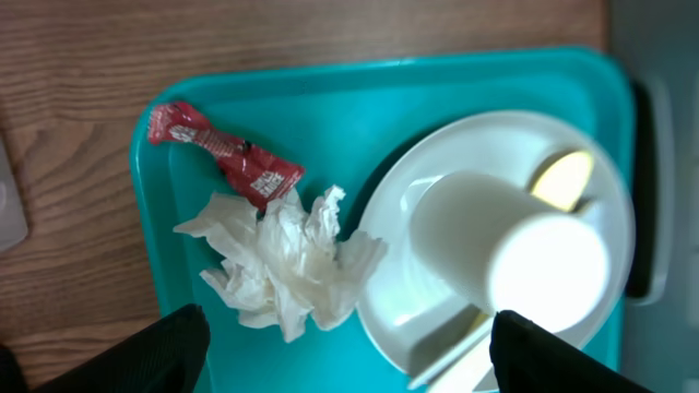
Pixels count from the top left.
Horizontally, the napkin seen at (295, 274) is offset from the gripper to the left.
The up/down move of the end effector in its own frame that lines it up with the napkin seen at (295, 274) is 2 in down.
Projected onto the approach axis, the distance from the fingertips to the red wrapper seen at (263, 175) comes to 4 in.
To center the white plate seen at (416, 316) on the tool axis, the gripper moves 2 in right and 4 in down.
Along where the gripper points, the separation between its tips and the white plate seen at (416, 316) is 4 in.
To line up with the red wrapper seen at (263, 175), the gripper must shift left.
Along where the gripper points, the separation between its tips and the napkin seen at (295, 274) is 3 in.
